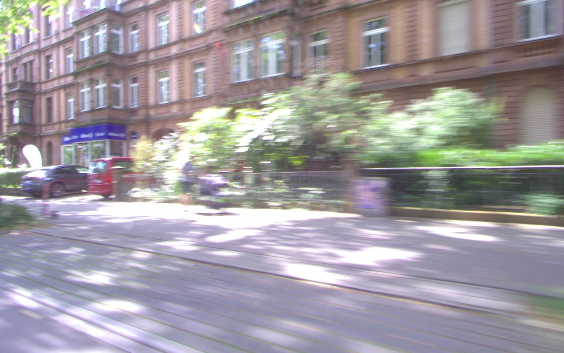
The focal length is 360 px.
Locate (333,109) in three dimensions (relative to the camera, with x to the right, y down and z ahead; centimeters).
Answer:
(152, -188, 1052)

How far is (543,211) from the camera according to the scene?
24.8 ft

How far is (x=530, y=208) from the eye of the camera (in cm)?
783

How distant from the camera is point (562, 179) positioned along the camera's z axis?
298 inches

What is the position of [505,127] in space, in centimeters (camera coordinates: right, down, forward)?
(828, -174, 1291)

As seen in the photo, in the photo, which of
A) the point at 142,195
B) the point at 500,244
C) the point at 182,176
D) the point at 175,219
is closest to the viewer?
the point at 500,244

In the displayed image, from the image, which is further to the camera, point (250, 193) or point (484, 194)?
point (250, 193)

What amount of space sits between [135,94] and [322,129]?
20.7m

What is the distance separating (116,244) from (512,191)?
8.69m

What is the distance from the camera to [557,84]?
1194 cm

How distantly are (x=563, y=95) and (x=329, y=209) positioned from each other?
9116 millimetres

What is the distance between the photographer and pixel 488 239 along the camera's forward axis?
6.61 metres

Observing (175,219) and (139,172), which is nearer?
(175,219)

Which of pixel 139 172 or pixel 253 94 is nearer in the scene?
pixel 139 172

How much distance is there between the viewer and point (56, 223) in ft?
34.2

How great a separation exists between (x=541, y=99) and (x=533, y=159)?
612 cm

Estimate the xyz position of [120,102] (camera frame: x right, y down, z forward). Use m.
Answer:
(-12.32, -5.49, 29.05)

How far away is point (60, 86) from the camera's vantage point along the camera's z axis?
3317 cm

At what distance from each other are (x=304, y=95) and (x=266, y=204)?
3683 mm

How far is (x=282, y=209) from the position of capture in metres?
11.7

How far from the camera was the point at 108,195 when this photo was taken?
64.1 feet

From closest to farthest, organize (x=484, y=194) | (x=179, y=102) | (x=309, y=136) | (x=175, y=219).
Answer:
1. (x=484, y=194)
2. (x=175, y=219)
3. (x=309, y=136)
4. (x=179, y=102)

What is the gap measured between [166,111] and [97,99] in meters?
6.55
